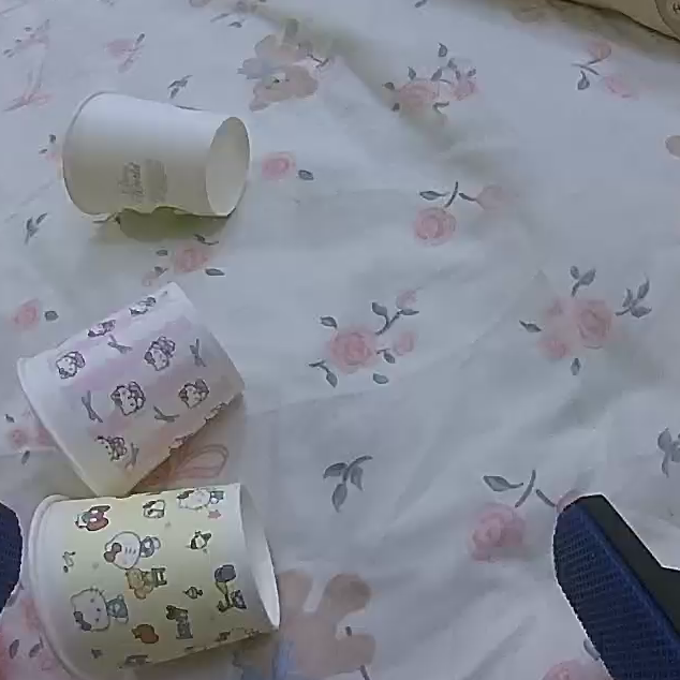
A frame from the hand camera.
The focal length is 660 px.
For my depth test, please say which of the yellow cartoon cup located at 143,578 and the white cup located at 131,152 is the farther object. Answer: The white cup.
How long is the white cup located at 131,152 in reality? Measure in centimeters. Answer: 9.8 centimeters.
